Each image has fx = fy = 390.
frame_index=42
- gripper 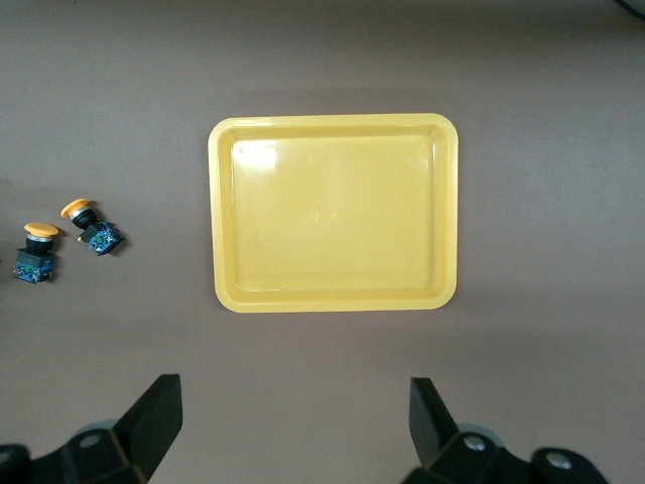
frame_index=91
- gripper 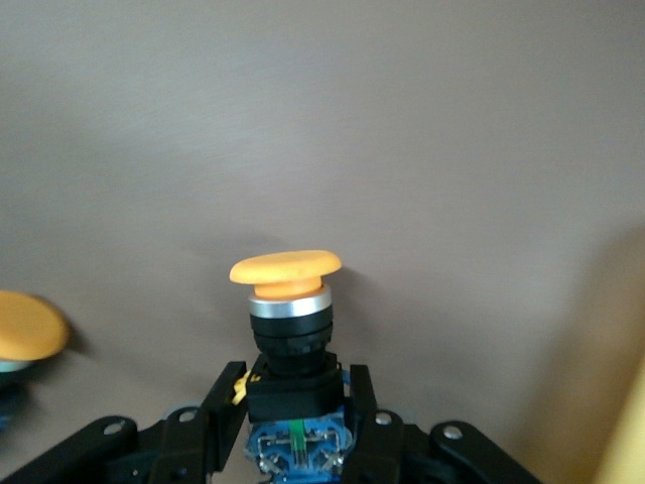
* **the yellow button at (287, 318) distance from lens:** 12.6 centimetres
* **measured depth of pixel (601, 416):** 17.1 centimetres
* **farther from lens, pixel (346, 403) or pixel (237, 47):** pixel (237, 47)
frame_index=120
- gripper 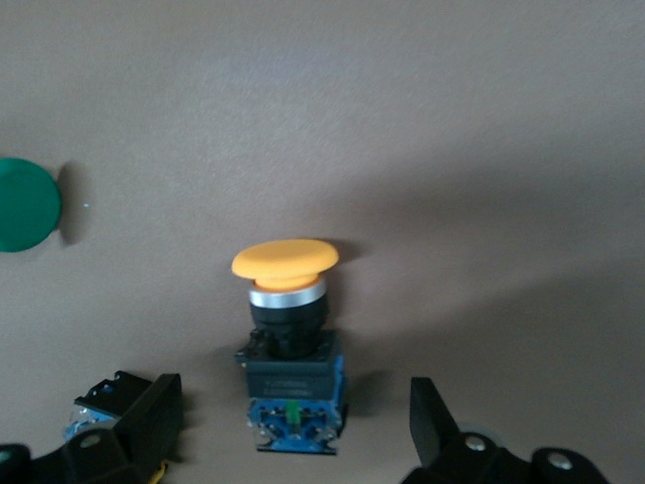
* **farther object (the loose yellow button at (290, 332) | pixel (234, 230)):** pixel (234, 230)
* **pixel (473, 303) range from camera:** 15.4 centimetres
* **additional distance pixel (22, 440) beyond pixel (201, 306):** 2.6 centimetres
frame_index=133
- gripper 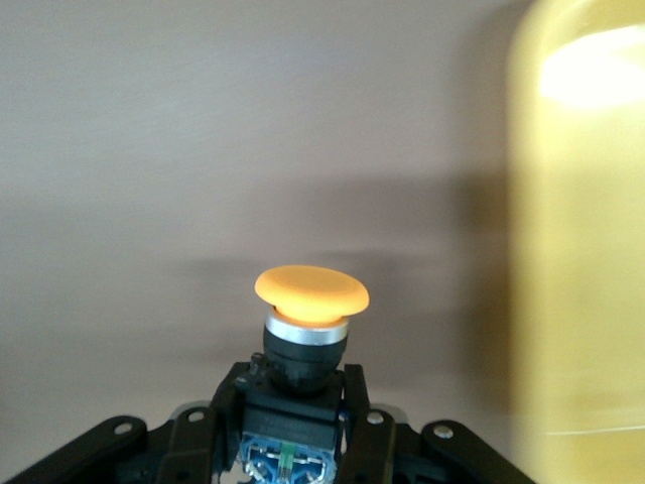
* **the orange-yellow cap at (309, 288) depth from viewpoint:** 12.7 centimetres
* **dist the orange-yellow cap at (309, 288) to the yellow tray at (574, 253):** 16.1 centimetres
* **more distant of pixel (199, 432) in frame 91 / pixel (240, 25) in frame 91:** pixel (240, 25) in frame 91
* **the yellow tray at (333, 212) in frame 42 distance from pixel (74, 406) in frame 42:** 49.1 centimetres
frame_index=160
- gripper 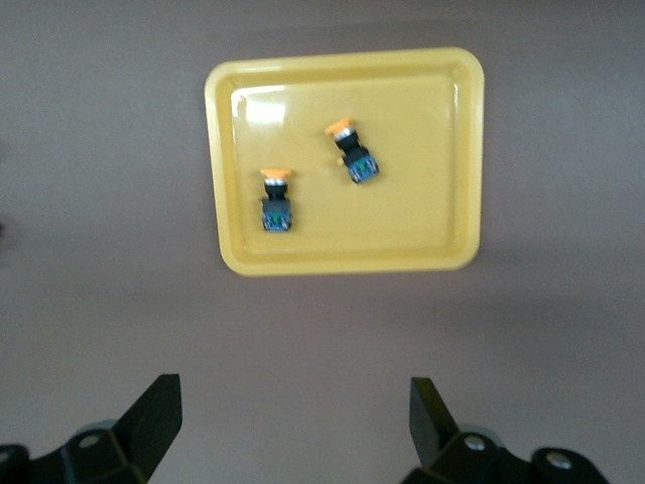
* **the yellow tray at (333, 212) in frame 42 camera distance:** 55.5 centimetres
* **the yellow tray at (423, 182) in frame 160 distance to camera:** 50.8 centimetres
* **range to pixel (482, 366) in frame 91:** 17.4 centimetres
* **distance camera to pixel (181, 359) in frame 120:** 17.8 centimetres
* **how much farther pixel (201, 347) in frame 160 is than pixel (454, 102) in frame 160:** 8.5 centimetres
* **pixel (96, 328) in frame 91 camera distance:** 17.9 centimetres
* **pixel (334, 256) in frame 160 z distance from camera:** 52.6 centimetres
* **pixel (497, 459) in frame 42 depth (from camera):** 10.0 centimetres
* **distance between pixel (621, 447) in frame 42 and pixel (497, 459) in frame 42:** 68.0 centimetres
